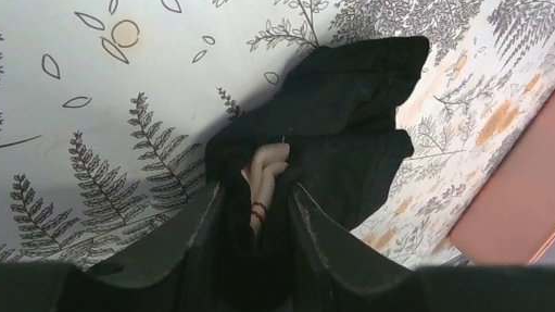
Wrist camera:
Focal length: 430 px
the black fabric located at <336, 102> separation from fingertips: 4.2cm
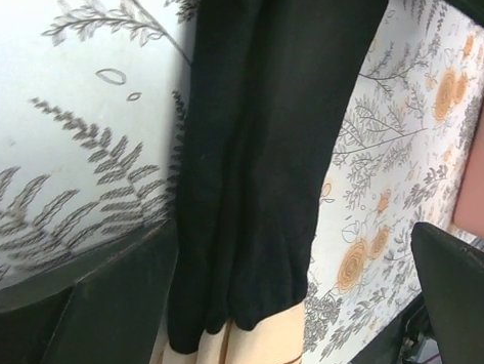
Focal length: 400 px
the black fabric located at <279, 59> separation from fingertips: 6.1cm
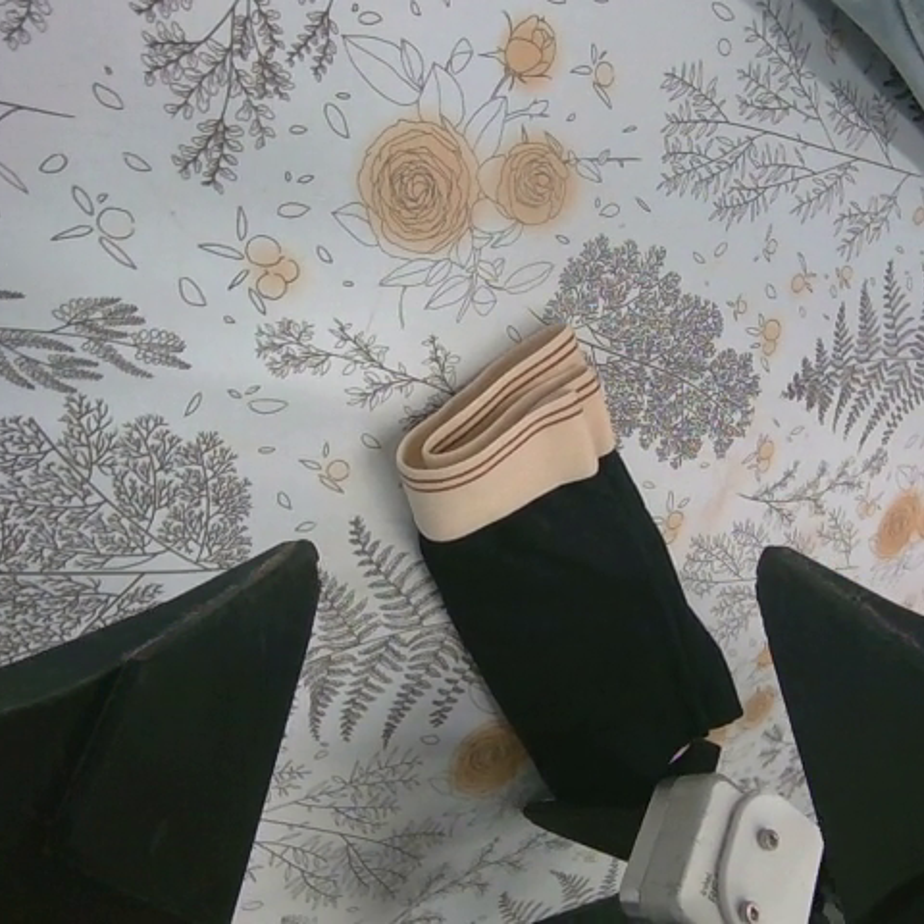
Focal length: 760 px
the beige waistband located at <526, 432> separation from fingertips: 10.1cm
